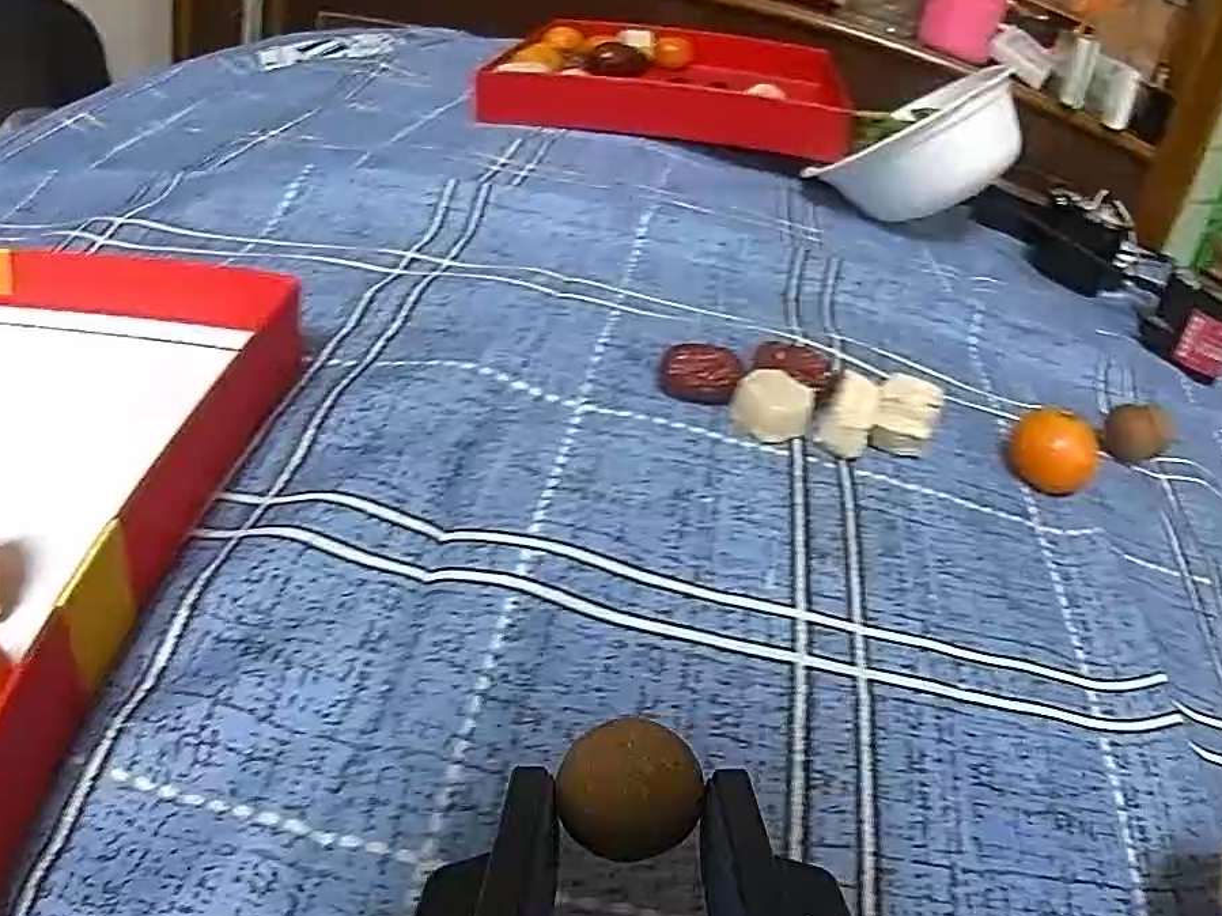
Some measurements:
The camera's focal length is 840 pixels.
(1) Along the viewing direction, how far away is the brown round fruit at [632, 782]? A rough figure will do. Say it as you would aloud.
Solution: Four inches
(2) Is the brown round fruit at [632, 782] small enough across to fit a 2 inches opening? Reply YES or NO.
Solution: YES
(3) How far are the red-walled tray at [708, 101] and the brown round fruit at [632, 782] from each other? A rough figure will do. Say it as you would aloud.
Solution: Eighteen inches
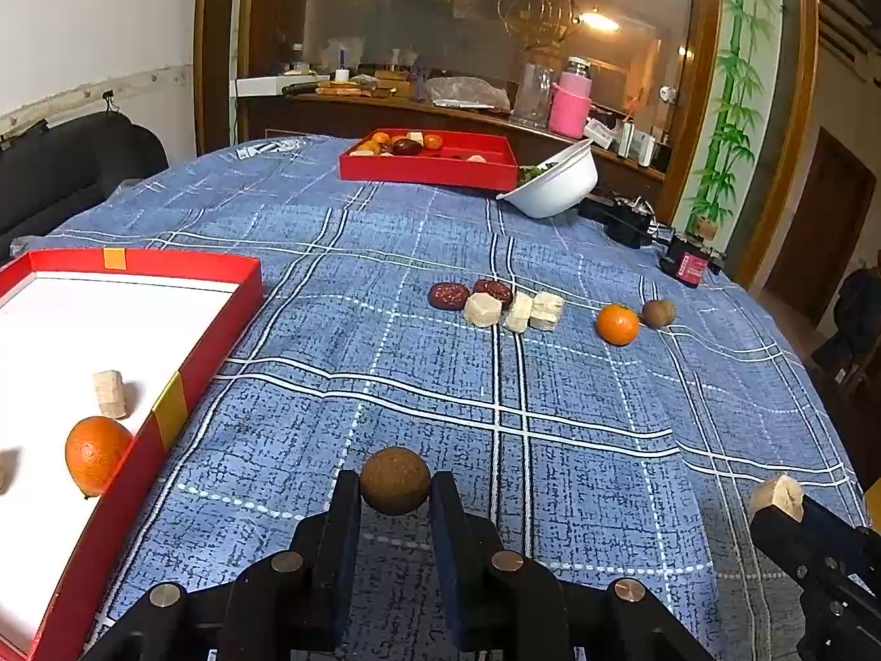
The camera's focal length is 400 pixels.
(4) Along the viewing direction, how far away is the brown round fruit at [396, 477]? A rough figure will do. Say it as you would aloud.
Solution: Four inches
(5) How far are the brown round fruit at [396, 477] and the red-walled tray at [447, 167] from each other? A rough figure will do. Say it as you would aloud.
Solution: Eighteen inches
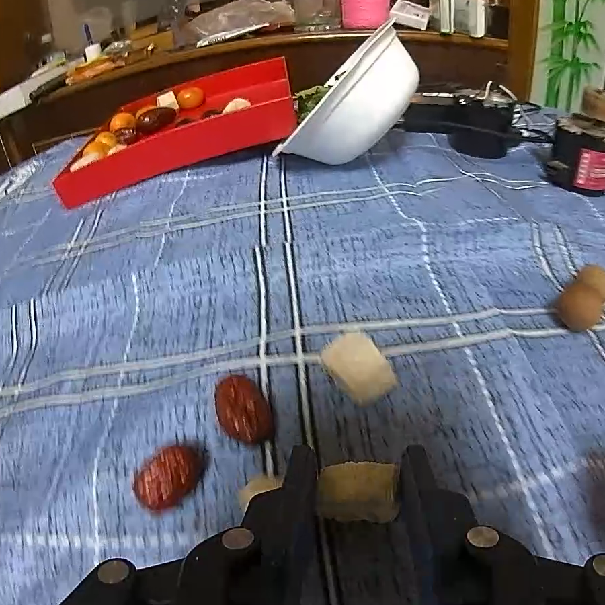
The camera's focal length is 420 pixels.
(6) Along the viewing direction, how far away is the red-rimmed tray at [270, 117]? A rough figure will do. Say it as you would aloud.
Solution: Twelve inches
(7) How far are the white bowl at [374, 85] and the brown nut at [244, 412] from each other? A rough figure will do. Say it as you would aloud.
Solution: Nine inches
